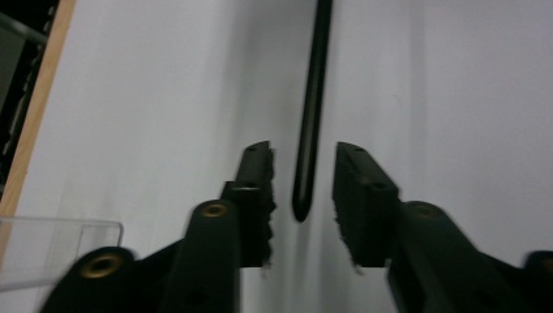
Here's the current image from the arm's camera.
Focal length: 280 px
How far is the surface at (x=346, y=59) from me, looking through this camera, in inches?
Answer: around 7.5 inches
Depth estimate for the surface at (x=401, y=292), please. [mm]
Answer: around 68 millimeters
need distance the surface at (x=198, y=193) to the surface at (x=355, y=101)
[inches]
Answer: around 5.2 inches
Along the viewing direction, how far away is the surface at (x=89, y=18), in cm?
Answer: around 36.2 centimeters
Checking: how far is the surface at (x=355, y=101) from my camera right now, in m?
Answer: around 0.181 meters
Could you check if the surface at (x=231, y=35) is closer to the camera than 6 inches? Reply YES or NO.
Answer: NO
